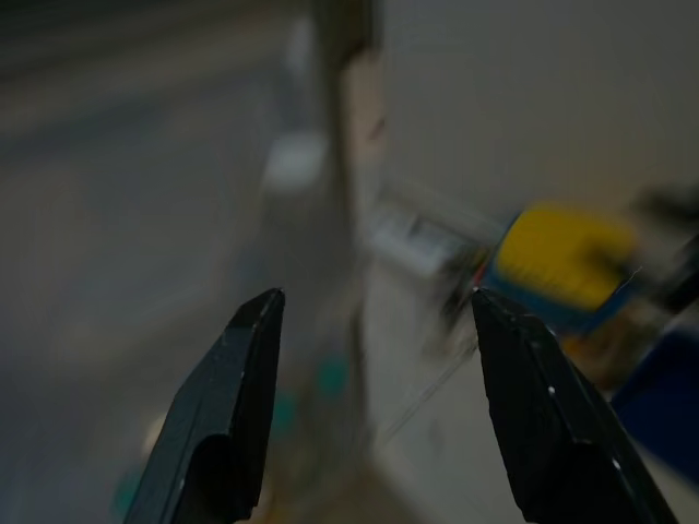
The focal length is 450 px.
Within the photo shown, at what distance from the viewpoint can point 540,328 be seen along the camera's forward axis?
0.287 feet

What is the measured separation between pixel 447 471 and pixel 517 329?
0.940 metres

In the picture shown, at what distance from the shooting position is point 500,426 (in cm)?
9.3

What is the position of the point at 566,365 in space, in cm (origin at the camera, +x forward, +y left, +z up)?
(7.7, -3.7, -1.9)

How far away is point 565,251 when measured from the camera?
91.8 cm

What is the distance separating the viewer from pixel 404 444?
0.947 metres

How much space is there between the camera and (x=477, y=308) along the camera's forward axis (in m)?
0.113

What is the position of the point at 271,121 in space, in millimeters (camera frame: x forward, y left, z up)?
(305, 56, 94)

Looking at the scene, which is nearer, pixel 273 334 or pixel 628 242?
pixel 273 334

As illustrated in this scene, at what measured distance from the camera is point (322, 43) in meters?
0.297

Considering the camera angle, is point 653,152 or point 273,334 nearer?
point 273,334

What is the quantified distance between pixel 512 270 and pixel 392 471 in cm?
48.4

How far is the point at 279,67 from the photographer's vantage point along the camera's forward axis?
0.937 ft

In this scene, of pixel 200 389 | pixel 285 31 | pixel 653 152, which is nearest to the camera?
pixel 200 389

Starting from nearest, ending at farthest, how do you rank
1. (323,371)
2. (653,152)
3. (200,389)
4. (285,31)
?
(200,389) < (285,31) < (323,371) < (653,152)

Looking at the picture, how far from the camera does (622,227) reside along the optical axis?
3.098 feet

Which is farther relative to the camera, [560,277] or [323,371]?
[560,277]

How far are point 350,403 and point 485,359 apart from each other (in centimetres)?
46.6

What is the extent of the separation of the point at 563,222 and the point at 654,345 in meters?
0.367

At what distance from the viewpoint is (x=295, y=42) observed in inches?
11.09

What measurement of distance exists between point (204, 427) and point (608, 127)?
99.7 cm

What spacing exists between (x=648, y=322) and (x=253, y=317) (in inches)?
45.84

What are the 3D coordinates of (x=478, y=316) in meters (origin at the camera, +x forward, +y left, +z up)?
(0.112, -0.032, -0.014)
